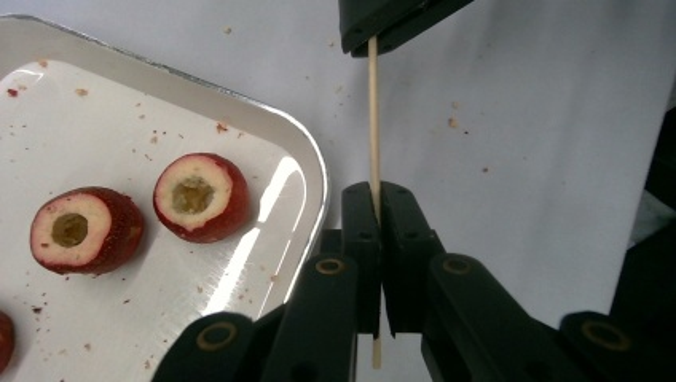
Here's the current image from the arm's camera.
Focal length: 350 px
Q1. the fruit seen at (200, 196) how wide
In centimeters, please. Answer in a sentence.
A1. From the image, the width of the fruit seen at (200, 196) is estimated at 3.0 cm.

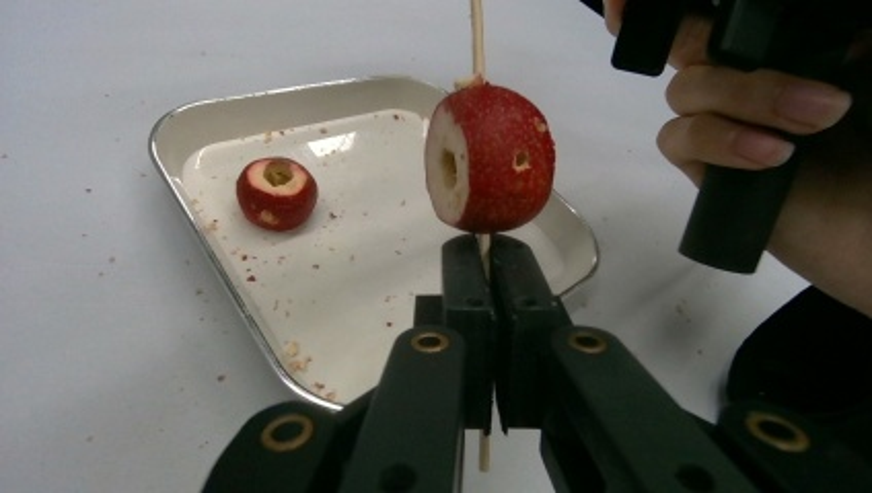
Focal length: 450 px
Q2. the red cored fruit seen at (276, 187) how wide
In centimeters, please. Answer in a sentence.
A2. From the image, the width of the red cored fruit seen at (276, 187) is estimated at 2.8 cm.

